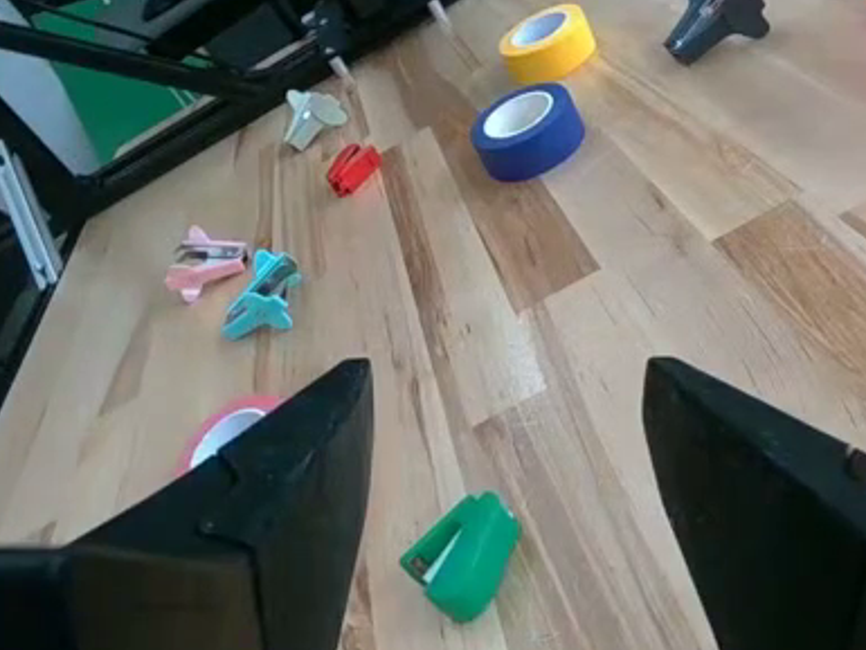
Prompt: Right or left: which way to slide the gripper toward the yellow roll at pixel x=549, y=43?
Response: right

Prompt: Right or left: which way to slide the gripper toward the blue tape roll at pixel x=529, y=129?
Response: right

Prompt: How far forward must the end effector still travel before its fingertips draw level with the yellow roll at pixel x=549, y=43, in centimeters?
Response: 39.5

